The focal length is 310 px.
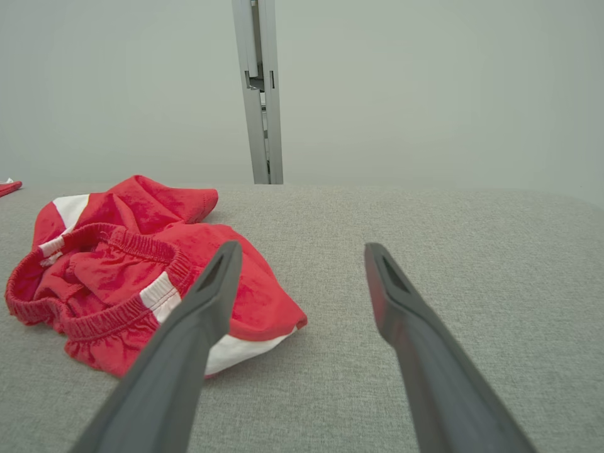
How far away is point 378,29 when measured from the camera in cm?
61.5

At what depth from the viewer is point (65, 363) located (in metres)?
0.210

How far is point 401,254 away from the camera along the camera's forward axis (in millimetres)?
306

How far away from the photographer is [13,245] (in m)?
0.333

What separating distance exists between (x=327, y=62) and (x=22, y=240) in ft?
1.987

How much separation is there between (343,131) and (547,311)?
0.561 meters

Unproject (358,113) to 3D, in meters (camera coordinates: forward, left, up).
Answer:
(0.697, -0.125, 0.252)

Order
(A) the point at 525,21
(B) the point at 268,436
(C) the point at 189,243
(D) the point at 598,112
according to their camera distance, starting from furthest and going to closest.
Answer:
(D) the point at 598,112, (A) the point at 525,21, (C) the point at 189,243, (B) the point at 268,436

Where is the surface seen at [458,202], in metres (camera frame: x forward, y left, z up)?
(0.409, -0.204, 0.030)

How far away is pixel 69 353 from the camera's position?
0.206 meters

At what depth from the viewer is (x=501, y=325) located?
23.5 centimetres

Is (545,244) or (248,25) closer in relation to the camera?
(545,244)

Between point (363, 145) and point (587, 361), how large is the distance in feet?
1.957

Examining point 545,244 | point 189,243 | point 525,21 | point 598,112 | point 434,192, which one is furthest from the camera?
point 598,112

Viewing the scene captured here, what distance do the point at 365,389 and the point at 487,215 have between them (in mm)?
286

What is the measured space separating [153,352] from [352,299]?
0.681 ft

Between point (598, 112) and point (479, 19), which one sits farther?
point (598, 112)

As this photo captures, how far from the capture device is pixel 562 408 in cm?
18.4

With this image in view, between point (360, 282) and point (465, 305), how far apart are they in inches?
3.30

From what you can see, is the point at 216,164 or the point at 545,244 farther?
the point at 216,164

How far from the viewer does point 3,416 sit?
0.595 ft

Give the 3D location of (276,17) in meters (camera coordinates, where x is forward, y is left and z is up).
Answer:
(0.612, 0.051, 0.418)

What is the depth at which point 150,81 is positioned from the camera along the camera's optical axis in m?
0.682
